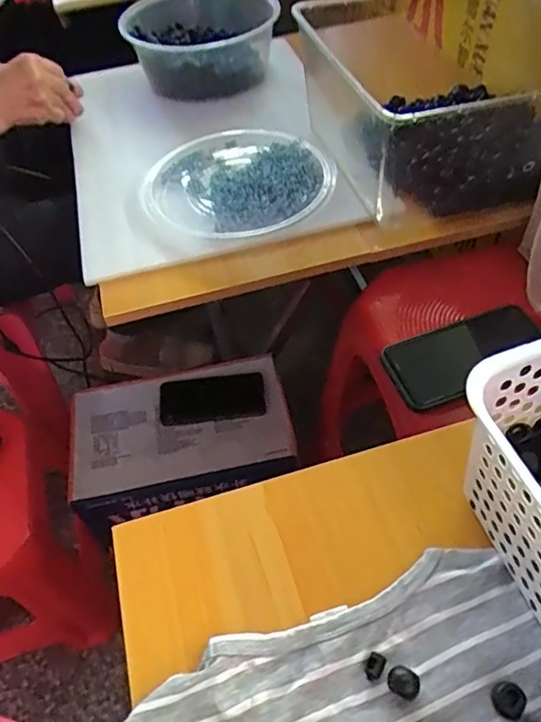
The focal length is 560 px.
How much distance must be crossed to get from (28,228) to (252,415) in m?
0.435

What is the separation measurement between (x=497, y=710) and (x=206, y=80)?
2.689 feet

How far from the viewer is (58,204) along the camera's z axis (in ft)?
2.568

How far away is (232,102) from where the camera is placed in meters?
0.904

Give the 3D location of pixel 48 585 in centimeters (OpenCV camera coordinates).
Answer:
(-28.7, 28.9, 72.9)

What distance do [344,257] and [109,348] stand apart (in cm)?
64.4

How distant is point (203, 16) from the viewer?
968mm

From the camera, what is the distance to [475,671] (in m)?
0.323

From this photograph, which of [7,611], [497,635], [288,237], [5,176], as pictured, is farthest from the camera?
[7,611]

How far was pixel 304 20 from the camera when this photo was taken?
0.670 m

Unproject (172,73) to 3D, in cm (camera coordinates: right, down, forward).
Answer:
(-13.9, -40.6, 79.7)

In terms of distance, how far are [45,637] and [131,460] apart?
26.6 centimetres

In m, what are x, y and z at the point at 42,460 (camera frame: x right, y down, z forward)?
(-0.387, 0.168, 0.958)

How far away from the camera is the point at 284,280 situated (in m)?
0.622

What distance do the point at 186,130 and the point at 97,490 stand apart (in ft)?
1.890

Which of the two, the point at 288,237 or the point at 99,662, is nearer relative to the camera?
the point at 288,237

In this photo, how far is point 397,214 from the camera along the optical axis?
2.180 ft

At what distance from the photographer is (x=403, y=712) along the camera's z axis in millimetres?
314

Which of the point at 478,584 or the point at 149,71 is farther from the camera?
the point at 149,71

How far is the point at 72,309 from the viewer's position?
4.236 ft

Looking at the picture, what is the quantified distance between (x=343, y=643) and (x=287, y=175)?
526 mm

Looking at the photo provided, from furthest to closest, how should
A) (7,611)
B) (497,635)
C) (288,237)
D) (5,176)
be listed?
(7,611)
(5,176)
(288,237)
(497,635)

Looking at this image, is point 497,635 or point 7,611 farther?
point 7,611
